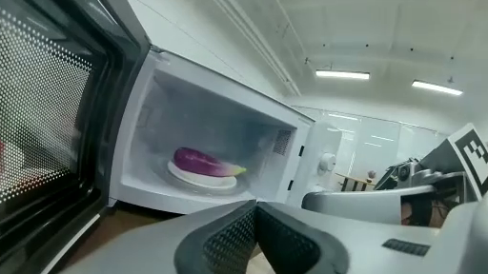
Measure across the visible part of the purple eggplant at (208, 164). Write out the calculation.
Actual size ≈ 15.0 cm
Opposite edges: (173, 156), (241, 173)
Size in pixels = √((241 - 173)² + (173 - 156)²) = 70 px
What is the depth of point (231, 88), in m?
0.219
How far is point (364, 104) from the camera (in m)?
3.344
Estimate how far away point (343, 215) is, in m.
0.086
